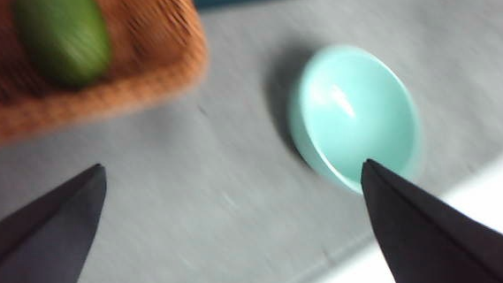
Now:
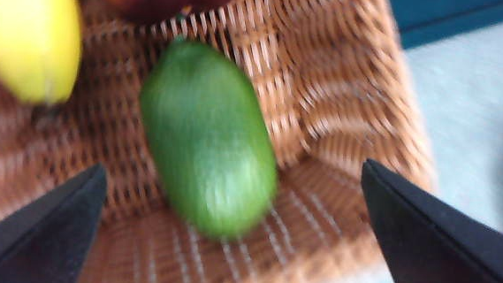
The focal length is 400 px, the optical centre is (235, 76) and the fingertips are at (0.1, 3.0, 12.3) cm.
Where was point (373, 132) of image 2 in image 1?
[171, 24]
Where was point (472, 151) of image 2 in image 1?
[248, 74]
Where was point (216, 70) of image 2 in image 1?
out of view
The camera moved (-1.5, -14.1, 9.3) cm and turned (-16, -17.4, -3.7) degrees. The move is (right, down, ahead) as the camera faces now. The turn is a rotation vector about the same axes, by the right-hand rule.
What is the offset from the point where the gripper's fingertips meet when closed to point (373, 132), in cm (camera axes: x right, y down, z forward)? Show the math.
In image 1: (171, 24)
Lens distortion: small
Corrected for the turn = (171, 24) rotated by (16, 17.4, 3.7) degrees = (302, -98)
Disparity in y = -98 − 132 = -230 px
Pixels from centre = -98 − 76 = -174 px
Depth = (focal length × move down − pixels from centre × move ahead) / disparity = (400 × (-14.1) − (-174) × 9.3) / (-230) = (-5640 − (-1618.2)) / (-230) = -4021.8 / (-230) = 17.5 cm
Right of the camera = (x − centre x) × depth / focal length = (373 − 235) × 17.5 / 400 = 6.0 cm
Down from the camera = (y − centre y) × depth / focal length = (132 − 76) × 17.5 / 400 = 2.5 cm
Offset = (right, down, depth) − fingertips = (6.0, 2.5, 17.5) − (0.1, 3.0, 12.3) = (5.9, -0.5, 5.2) cm
Between the fingers? no
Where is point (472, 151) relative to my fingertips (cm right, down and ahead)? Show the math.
In image 1: (248, 74)
Lens distortion: small
Corrected for the turn = (248, 74) rotated by (16, 17.4, 3.7) degrees = (383, -40)
Disparity in y = -40 − 151 = -191 px
Pixels from centre = -40 − 76 = -116 px
Depth = (focal length × move down − pixels from centre × move ahead) / disparity = (400 × (-14.1) − (-116) × 9.3) / (-191) = (-5640 − (-1078.8)) / (-191) = -4561.2 / (-191) = 23.9 cm
Right of the camera ≈ 14.0 cm
Down from the camera ≈ 4.5 cm
Offset = (right, down, depth) − fingertips = (14.0, 4.5, 23.9) − (0.1, 3.0, 12.3) = (13.9, 1.5, 11.6) cm
Between the fingers? no
